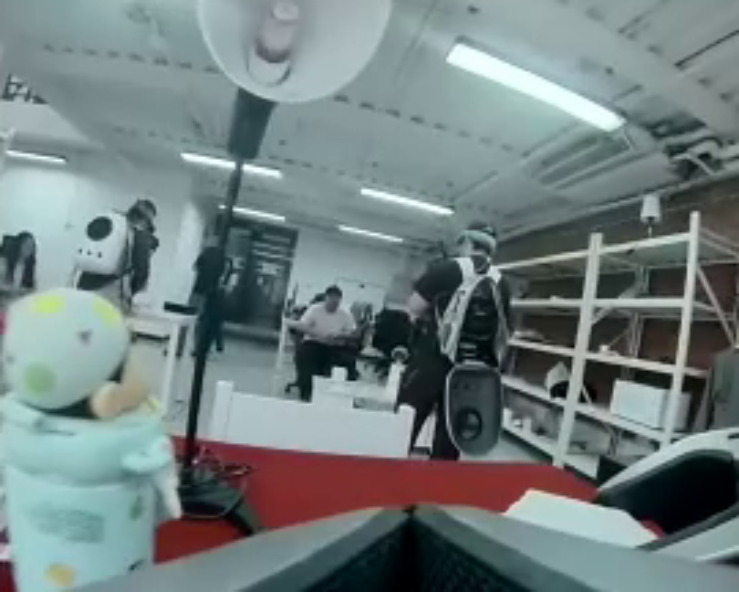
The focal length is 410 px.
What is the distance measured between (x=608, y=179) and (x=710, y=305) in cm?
159.3

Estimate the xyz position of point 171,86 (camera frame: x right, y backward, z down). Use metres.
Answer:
(-1.887, -3.508, -1.969)

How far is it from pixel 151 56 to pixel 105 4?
73.6 centimetres

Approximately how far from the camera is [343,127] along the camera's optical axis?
4.101m

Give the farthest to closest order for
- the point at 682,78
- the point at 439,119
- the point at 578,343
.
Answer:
the point at 439,119, the point at 578,343, the point at 682,78

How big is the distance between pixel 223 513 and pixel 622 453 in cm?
361.9

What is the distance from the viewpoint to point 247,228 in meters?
5.419

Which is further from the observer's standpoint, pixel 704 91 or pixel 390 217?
pixel 390 217

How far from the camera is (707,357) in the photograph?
2.383 m

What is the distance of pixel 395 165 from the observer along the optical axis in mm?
4893

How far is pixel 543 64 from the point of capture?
2.461 meters

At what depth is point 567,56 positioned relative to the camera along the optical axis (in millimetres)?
2301

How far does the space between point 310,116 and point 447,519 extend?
14.258 feet

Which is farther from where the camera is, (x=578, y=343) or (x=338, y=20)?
(x=578, y=343)

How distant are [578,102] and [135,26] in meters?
3.304

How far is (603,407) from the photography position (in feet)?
9.987

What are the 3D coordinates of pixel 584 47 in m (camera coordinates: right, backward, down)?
(1.189, -1.957, -1.419)

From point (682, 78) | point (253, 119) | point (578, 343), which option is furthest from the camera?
point (578, 343)

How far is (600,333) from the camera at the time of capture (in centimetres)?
349.6

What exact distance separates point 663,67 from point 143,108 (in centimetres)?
492.3

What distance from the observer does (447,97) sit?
3.201 meters

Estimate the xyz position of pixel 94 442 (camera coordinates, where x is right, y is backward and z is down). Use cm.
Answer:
(-11.8, -15.4, 6.1)

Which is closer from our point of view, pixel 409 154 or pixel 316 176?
pixel 409 154
